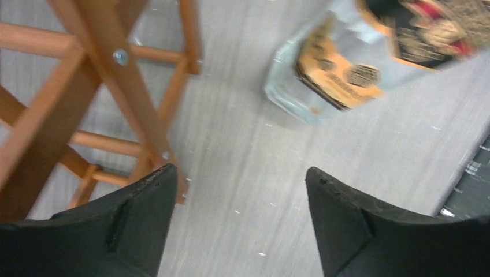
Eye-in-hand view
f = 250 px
<question>If the gripper moved a little to the left in this view, would it get closer to the bottle at 373,43?</question>
<answer>no</answer>
<question>If I flick the bottle at 373,43 sideways toward whichever left-or-right border of the image is closest, does it go left or right?</question>
<answer>right</answer>
